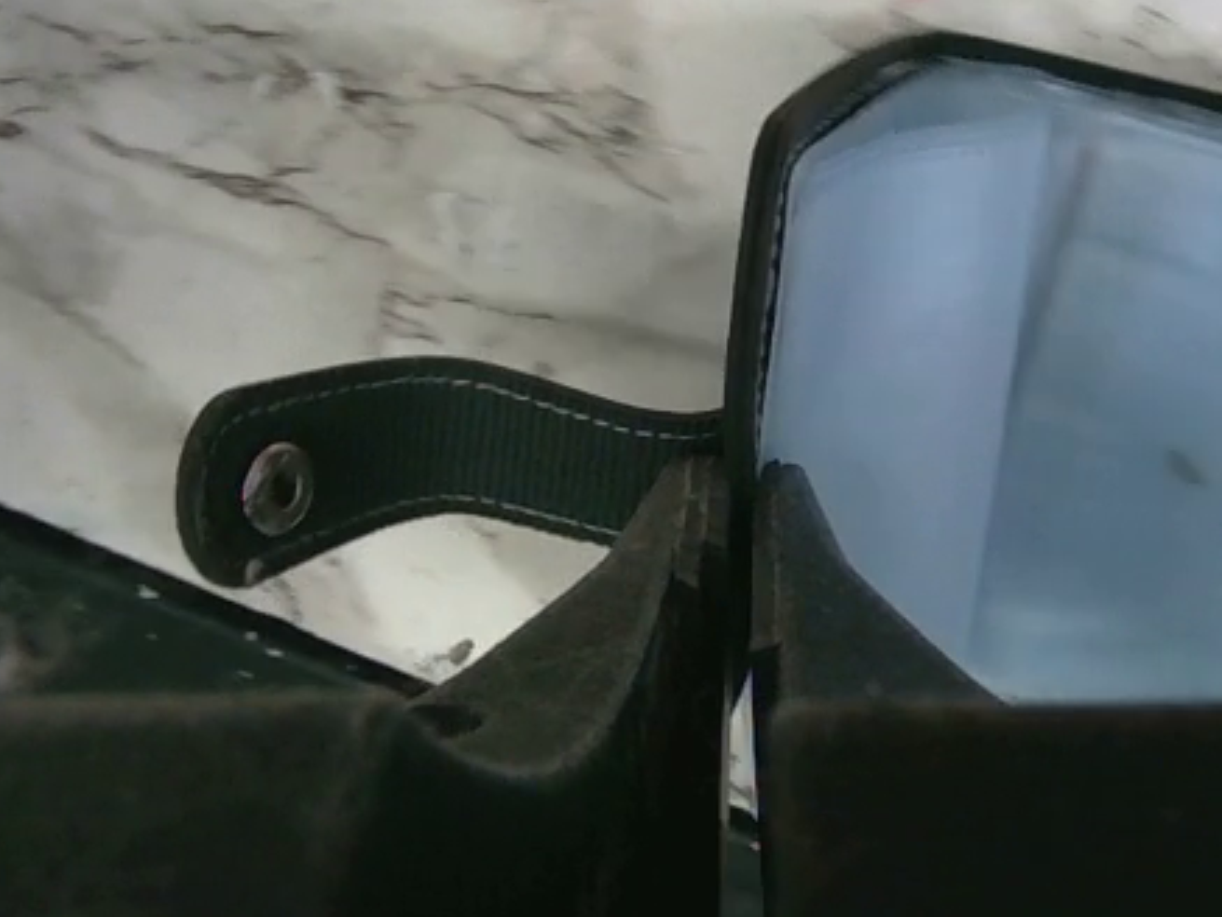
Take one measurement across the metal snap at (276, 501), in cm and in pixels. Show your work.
Physical size ≈ 1.0 cm
Endpoints: (276, 443), (276, 535)
Size in pixels = 535 − 443 = 92 px
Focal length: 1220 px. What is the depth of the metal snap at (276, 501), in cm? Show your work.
Depth = focal length × physical size ÷ size in pixels = 1220 × 1.0 ÷ 92 = 13.3 cm
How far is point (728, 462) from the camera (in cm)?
13.6
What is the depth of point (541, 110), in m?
0.18
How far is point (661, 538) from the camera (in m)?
0.11
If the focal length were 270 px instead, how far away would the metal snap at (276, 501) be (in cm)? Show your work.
Depth = focal length × physical size ÷ size in pixels = 270 × 1.0 ÷ 92 = 2.9 cm
